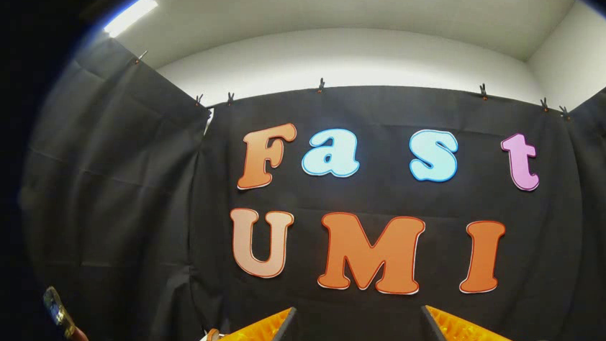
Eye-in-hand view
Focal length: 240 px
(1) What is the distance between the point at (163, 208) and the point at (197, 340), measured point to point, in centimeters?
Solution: 77.0
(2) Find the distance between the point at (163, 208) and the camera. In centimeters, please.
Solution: 97.6
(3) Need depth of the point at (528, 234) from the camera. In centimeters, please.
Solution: 53.1
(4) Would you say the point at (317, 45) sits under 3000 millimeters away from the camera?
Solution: yes
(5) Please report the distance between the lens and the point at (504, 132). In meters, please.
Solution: 0.701
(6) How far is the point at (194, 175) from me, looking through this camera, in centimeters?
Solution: 114.7
